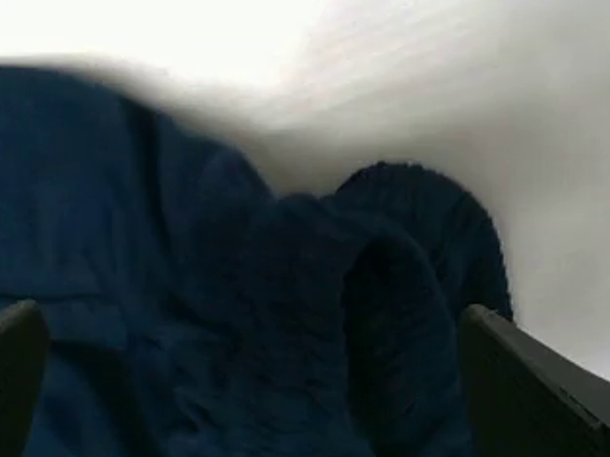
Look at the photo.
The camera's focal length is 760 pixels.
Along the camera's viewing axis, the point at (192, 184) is two hundred forty-six millimetres out.
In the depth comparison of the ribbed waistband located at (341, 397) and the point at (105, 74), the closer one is the ribbed waistband located at (341, 397).
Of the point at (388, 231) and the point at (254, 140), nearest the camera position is the point at (388, 231).
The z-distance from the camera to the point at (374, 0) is two hundred thirty-two millimetres.
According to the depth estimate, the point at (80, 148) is two hundred sixty millimetres from the camera.
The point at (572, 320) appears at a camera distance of two hundred sixty-two millimetres.
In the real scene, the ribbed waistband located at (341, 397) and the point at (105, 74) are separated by one hundred thirty-four millimetres, point to point.
